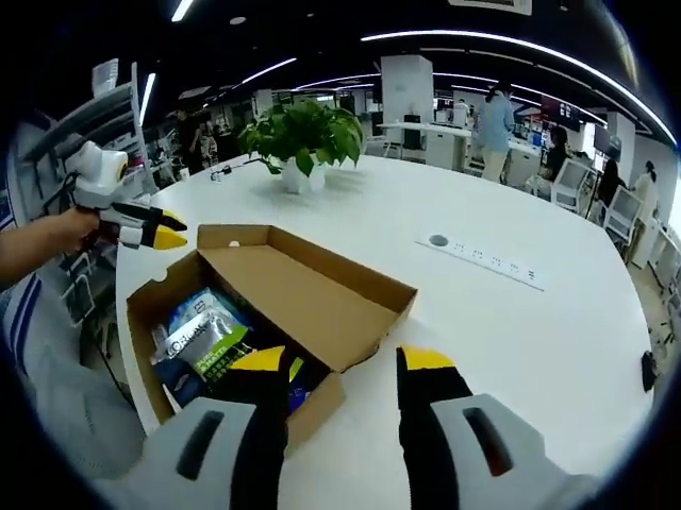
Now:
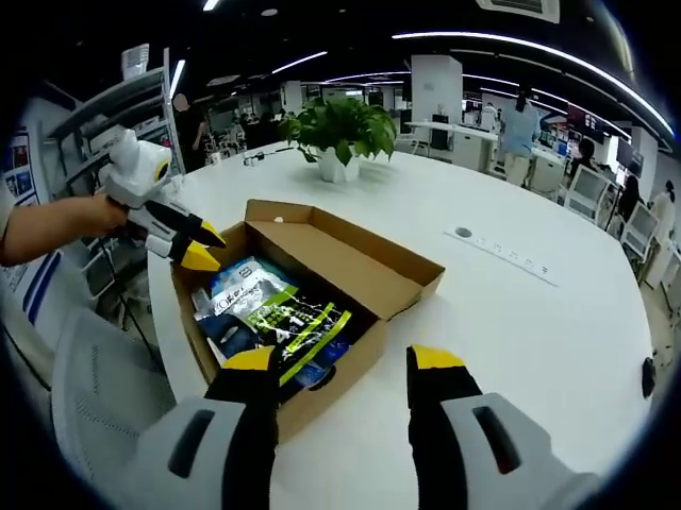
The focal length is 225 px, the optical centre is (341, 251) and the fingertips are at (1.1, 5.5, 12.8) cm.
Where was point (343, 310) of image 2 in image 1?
[294, 357]
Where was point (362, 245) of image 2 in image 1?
[325, 268]
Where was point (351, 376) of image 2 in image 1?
[313, 423]
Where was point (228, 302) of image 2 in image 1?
[180, 344]
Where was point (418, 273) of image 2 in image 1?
[388, 297]
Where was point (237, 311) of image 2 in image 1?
[189, 356]
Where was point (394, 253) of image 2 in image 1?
[360, 275]
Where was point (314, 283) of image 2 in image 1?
[263, 324]
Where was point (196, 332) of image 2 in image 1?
[151, 378]
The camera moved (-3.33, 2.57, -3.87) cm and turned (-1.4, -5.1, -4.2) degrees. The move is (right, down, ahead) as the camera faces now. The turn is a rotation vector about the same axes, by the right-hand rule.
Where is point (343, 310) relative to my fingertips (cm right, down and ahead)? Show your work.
Match in image 1: (294, 357)
Lens distortion: too large to triangulate
Estimated depth ~ 22.6 cm
Right of the camera ~ 0.2 cm
Down from the camera ~ 6.2 cm
Offset = (right, down, depth) - fingertips = (0.2, 6.2, 22.6) - (1.1, 5.5, 12.8) = (-0.9, 0.7, 9.8) cm
Is that point where the fingertips would close? no
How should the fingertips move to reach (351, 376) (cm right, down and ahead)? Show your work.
Match in image 1: (313, 423)
Lens distortion: too large to triangulate
Estimated depth ~ 19.4 cm
Right of the camera ~ 1.0 cm
Down from the camera ~ 12.2 cm
Offset = (right, down, depth) - fingertips = (1.0, 12.2, 19.4) - (1.1, 5.5, 12.8) = (-0.1, 6.7, 6.6) cm
Is that point where the fingertips would close? no
